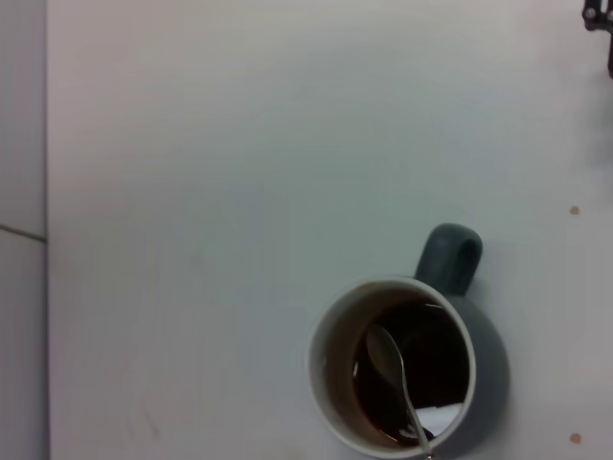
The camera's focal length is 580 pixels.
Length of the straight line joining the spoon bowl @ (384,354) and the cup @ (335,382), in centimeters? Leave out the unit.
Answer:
3.2
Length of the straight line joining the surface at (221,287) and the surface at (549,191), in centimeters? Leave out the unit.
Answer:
22.2
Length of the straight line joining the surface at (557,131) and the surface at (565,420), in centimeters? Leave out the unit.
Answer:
16.0
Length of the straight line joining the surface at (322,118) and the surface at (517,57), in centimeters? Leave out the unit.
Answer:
13.1
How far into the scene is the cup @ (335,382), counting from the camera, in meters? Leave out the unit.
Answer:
0.313
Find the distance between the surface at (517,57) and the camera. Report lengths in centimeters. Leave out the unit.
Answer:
36.2
